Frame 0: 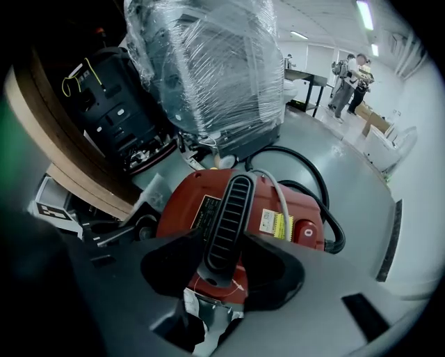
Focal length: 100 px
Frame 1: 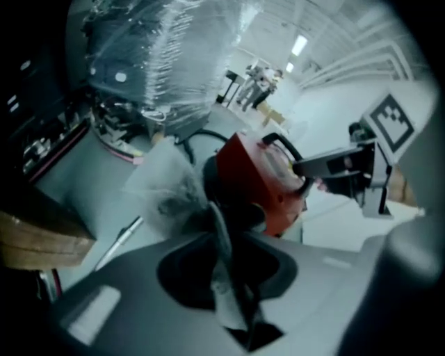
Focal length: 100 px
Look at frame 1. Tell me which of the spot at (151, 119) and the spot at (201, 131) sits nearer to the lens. The spot at (151, 119).
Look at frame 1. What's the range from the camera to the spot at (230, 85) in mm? About 1265 millimeters.
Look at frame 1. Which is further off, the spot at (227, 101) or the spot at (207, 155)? The spot at (227, 101).
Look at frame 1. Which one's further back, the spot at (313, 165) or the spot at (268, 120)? The spot at (268, 120).
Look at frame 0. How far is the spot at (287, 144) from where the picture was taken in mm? About 764 millimeters.
